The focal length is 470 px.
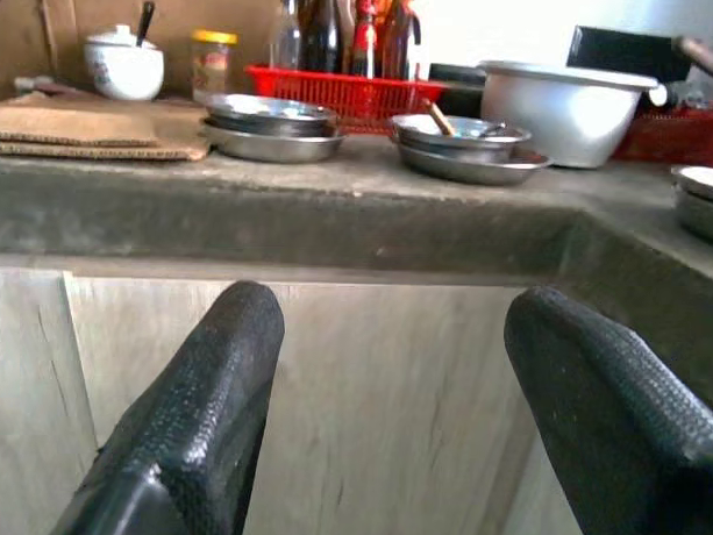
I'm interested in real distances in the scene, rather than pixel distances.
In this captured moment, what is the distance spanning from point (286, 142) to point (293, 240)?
0.350 feet

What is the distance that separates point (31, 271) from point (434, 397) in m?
0.403

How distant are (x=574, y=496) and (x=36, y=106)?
29.15 inches

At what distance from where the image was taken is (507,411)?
1.756 ft

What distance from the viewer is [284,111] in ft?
1.853

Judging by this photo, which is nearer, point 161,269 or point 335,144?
point 161,269

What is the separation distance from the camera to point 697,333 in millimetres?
319

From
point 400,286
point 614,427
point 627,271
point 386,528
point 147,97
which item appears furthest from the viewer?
point 147,97

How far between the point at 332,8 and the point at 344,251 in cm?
45.5

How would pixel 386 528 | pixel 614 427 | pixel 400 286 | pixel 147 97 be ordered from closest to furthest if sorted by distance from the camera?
1. pixel 614 427
2. pixel 400 286
3. pixel 386 528
4. pixel 147 97

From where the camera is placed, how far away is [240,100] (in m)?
0.559

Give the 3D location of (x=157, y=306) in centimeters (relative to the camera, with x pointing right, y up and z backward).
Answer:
(-18.2, -3.5, -43.1)

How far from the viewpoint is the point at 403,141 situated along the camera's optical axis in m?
0.506

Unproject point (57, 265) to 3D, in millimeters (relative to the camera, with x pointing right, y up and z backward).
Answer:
(-258, 2, -406)

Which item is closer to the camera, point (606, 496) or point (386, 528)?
point (606, 496)

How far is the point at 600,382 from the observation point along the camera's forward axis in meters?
0.069

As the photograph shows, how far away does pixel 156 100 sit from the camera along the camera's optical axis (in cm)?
77.7

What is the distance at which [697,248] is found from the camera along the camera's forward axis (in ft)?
1.174

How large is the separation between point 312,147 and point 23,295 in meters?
0.295

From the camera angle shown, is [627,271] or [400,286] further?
[400,286]

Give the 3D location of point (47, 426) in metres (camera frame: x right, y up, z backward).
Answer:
(-0.314, -0.161, -0.480)

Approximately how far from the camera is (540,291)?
0.096 meters

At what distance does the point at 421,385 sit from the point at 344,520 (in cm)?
21.9
